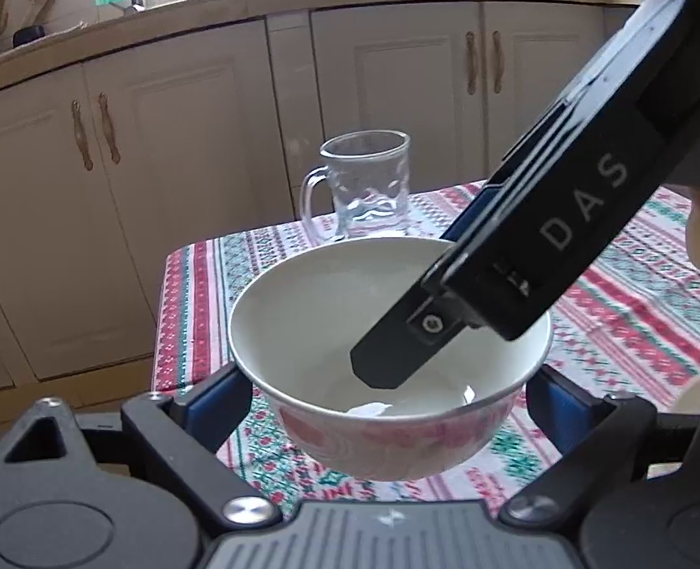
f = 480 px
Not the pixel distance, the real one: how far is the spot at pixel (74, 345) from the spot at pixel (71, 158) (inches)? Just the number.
17.7
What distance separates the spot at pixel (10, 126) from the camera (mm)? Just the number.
765
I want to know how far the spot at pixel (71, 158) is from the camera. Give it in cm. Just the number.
84.0
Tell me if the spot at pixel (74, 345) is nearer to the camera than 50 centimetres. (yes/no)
No.
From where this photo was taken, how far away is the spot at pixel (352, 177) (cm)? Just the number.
40.6
